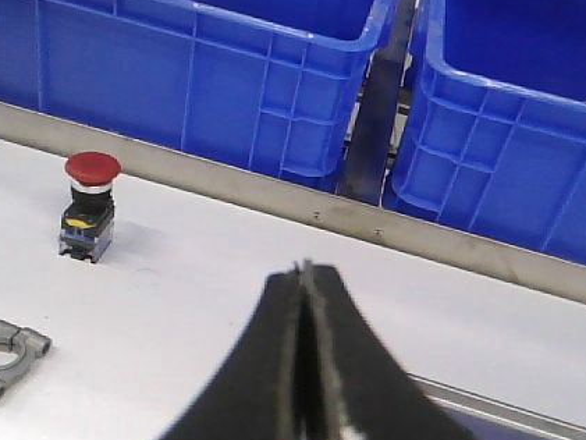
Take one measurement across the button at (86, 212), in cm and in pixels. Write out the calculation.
Real span ≈ 8.3 cm
Edge pixels: (80, 259), (95, 152)
Span in pixels = sqrt((95 - 80)^2 + (259 - 152)^2) = 108 px
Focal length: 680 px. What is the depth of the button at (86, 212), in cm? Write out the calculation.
Depth = focal length * real span / span in pixels = 680 * 8.3 / 108 = 52.3 cm
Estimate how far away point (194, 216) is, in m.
0.602
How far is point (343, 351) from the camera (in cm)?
8.5
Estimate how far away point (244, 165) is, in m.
0.631
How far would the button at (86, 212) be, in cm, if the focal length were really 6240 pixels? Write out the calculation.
Depth = focal length * real span / span in pixels = 6240 * 8.3 / 108 = 479.6 cm
